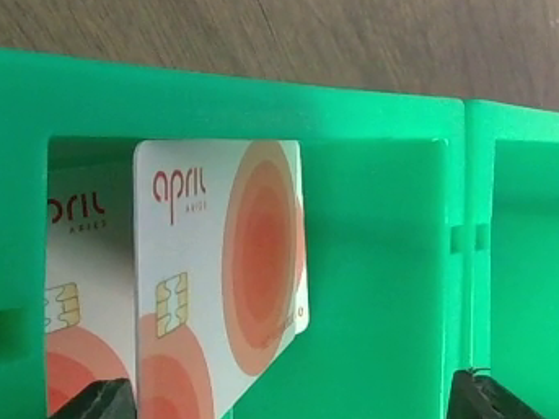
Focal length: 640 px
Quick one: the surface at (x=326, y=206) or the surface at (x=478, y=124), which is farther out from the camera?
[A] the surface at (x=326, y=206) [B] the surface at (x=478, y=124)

A

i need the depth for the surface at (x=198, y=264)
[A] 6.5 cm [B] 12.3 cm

B

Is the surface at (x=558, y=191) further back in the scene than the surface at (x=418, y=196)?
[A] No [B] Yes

B

